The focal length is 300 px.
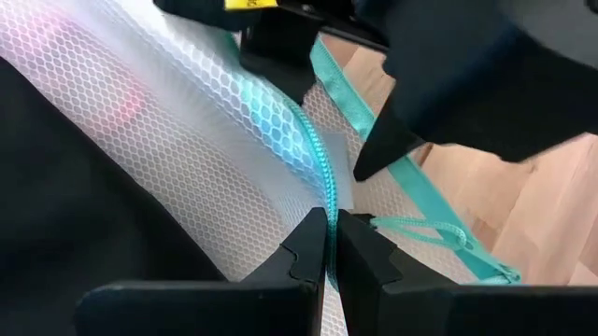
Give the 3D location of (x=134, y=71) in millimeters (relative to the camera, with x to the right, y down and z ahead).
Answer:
(-84, -50, 151)

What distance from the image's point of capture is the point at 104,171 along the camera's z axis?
0.13 m

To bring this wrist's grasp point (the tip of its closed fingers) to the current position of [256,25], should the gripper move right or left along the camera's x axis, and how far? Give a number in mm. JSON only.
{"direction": "left", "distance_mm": 26}

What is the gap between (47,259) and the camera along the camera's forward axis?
114 mm

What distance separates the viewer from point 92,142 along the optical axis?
0.468ft

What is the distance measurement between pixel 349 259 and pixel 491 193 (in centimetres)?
21.0

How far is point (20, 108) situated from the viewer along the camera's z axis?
0.399ft

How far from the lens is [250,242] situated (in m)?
0.17

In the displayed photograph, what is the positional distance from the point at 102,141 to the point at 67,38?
53 millimetres

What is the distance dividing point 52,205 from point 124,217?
0.03 meters

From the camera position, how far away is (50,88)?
148mm

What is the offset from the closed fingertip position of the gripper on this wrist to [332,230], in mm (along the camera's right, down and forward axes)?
(-1, -1, -17)

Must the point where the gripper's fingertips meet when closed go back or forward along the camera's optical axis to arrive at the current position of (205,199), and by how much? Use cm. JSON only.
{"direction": "forward", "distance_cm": 5.6}

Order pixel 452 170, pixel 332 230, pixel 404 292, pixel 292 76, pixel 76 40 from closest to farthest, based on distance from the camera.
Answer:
pixel 404 292 < pixel 332 230 < pixel 292 76 < pixel 76 40 < pixel 452 170

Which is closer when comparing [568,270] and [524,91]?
[524,91]

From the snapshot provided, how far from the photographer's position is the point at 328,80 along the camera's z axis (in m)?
0.20

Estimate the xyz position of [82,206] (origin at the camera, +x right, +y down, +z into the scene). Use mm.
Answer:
(-88, 15, 121)

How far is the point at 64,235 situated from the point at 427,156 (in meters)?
0.22

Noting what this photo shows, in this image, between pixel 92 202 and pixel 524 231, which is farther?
pixel 524 231

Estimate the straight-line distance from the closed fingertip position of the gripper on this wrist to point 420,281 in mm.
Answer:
52

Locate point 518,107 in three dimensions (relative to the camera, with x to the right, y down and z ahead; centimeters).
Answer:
(5.1, -1.5, 7.1)

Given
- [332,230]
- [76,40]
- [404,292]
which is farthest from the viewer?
[76,40]

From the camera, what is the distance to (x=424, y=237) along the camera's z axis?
21.0 cm

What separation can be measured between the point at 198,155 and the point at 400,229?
14.0cm

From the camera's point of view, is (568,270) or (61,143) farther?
(568,270)

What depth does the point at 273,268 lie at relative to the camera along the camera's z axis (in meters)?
0.06

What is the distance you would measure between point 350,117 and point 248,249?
0.351ft
